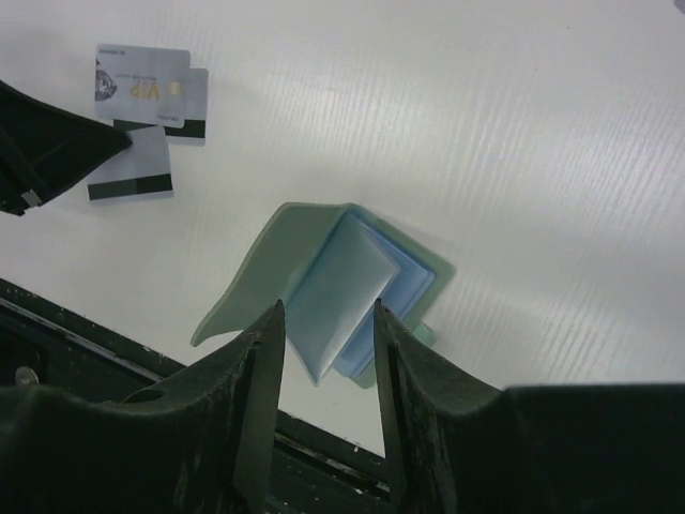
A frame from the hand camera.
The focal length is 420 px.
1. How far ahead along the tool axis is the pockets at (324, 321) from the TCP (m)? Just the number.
0.056
